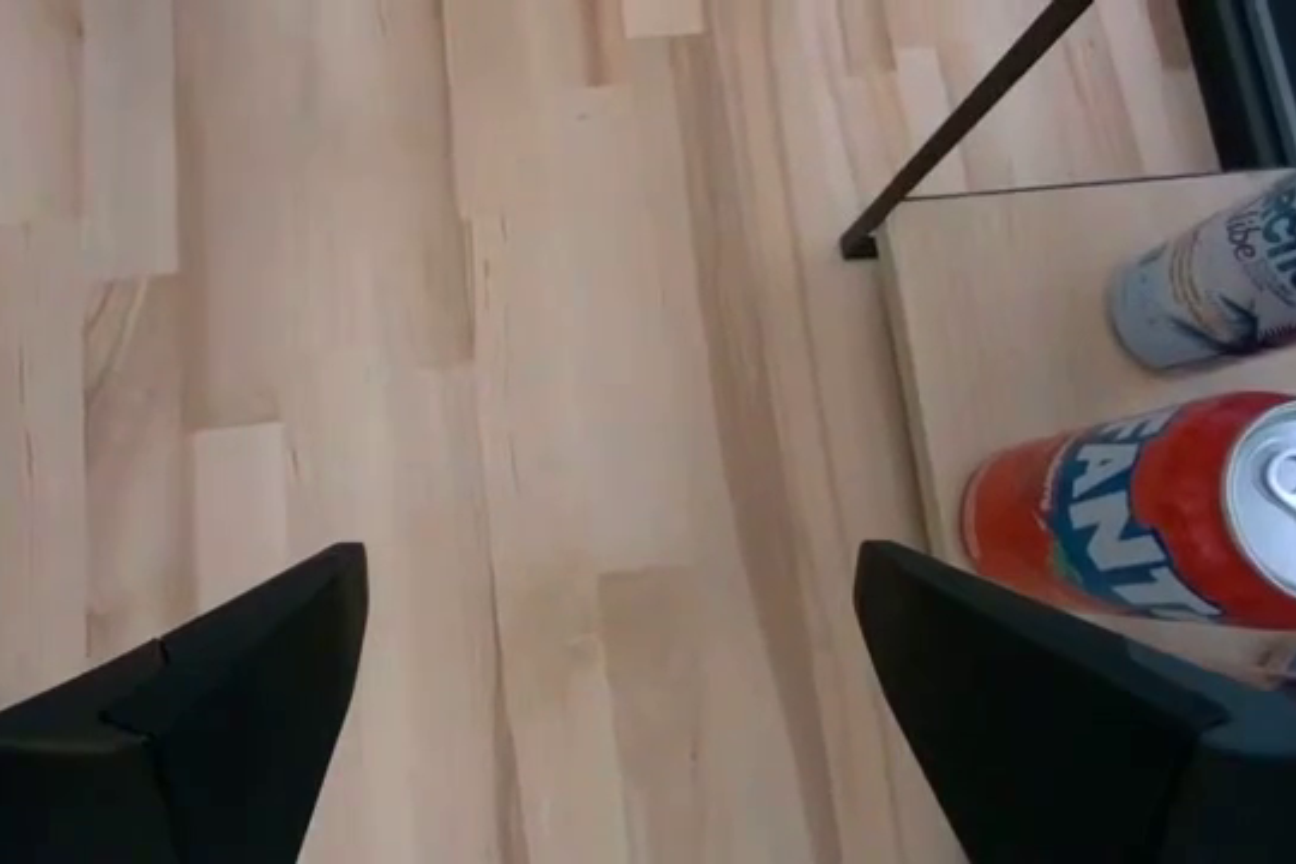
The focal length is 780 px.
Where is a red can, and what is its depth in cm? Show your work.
Location: (1143, 517)
Edge pixels: (1142, 416), (1142, 615)
Apparent size = 615 - 416 = 199 px
Real size ≈ 5.9 cm
Depth = focal length * real size / apparent size = 780 * 5.9 / 199 = 23.1 cm
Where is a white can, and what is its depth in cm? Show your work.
Location: (1218, 296)
Edge pixels: (1205, 223), (1270, 346)
Apparent size = sqrt((1270 - 1205)^2 + (346 - 223)^2) = 139 px
Real size ≈ 4.9 cm
Depth = focal length * real size / apparent size = 780 * 4.9 / 139 = 27.5 cm
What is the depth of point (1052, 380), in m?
0.326
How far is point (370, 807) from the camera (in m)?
0.335
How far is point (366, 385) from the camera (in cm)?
36.7
